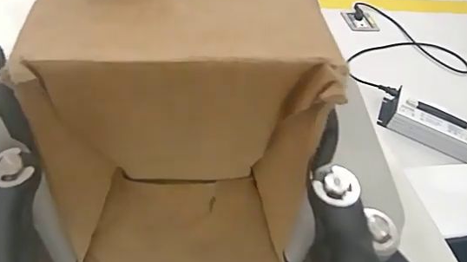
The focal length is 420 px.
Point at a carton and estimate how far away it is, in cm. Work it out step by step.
Pixel: (169, 31)
Edges: (23, 110), (331, 110)
Size in the image = 331 - 23 = 308 px
Real size: about 6.8 cm
Depth = focal length * real size / size in the image = 420 * 6.8 / 308 = 9.3 cm
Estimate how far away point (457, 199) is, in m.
0.632
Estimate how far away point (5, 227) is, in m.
0.077
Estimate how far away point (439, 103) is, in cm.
133.2
